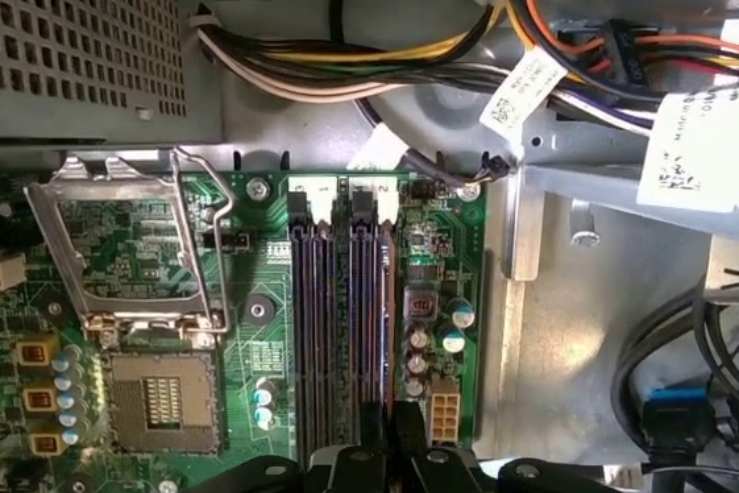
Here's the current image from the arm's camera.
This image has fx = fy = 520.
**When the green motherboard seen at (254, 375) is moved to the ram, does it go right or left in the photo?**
Right.

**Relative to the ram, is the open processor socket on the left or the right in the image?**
Left.

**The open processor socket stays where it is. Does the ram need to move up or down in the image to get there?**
Down.

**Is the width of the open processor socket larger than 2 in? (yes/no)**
No.

